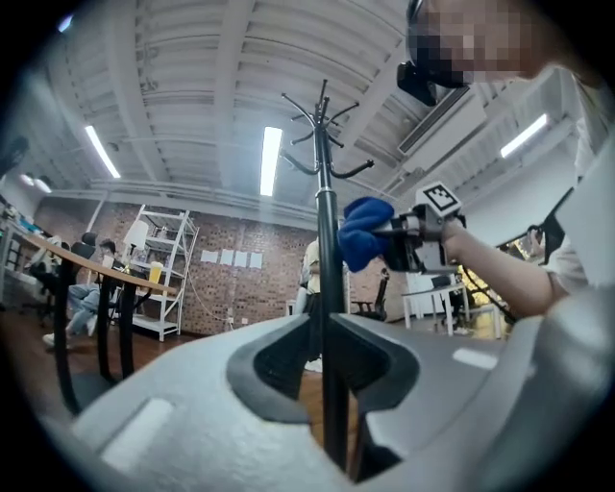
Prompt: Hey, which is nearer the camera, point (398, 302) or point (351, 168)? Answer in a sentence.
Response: Looking at point (398, 302) and point (351, 168), the camera sits closer to point (351, 168).

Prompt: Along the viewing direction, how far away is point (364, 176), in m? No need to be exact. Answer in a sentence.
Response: The z-distance from the camera to point (364, 176) is 2.4 metres.

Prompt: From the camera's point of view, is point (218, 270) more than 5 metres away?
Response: no

